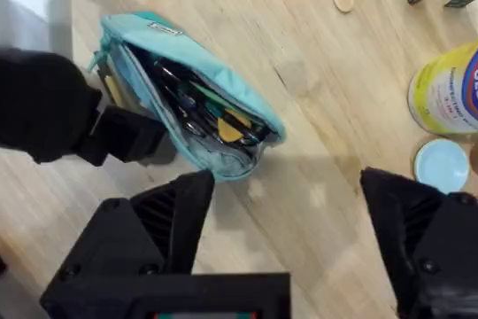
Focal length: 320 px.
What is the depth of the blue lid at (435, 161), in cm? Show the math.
Physical span ≈ 7.9 cm
Endpoints: (417, 153), (468, 175)
Span in the image = √((468 - 417)² + (175 - 153)²) = 56 px
Distance = focal length · physical span / span in the image = 320 · 7.9 / 56 = 45.1 cm
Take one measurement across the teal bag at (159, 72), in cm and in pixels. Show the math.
Physical span ≈ 21.1 cm
Endpoints: (102, 26), (259, 155)
Span in the image = √((259 - 102)² + (155 - 26)²) = 203 px
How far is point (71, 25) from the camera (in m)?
0.394
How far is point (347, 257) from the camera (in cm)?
44.9
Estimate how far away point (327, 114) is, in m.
0.439
